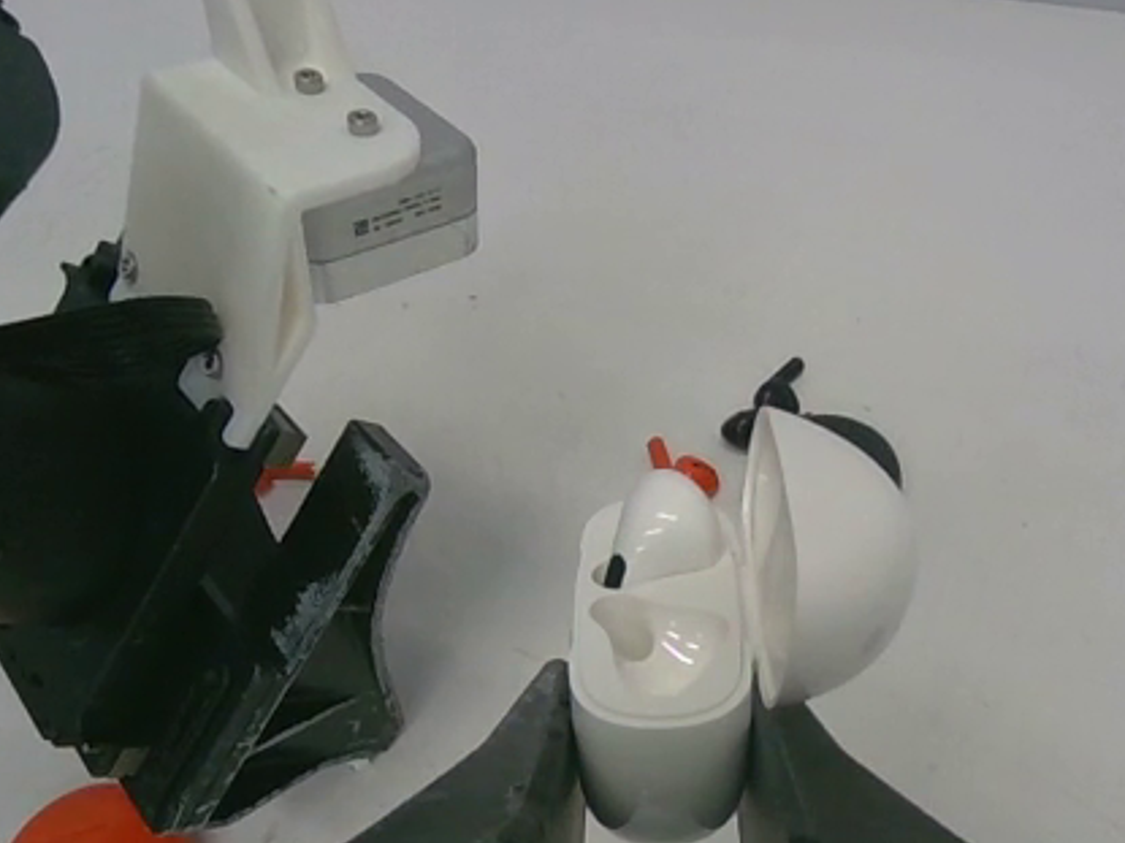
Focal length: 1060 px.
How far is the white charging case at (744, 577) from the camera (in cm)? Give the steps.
Physical size ~ 4.6 cm
Opposite edges: (580, 753), (859, 454)
Apparent size = sqrt((859 - 580)**2 + (753 - 454)**2) = 409 px
Distance from the camera = focal length * physical size / apparent size = 1060 * 4.6 / 409 = 11.9 cm
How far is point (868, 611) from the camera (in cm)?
11.0
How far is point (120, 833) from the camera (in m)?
0.279
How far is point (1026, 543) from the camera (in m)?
0.328
